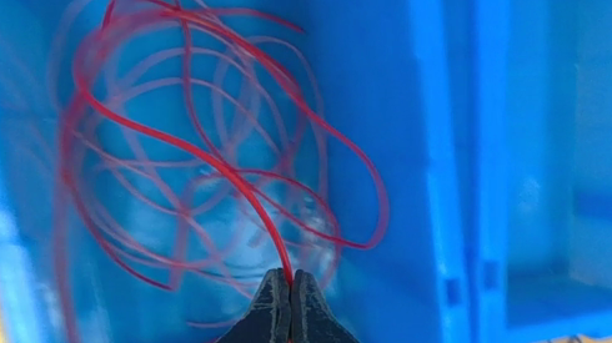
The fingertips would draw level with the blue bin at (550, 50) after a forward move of 19.5 cm.
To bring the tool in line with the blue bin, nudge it right.
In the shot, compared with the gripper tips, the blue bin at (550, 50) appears higher.
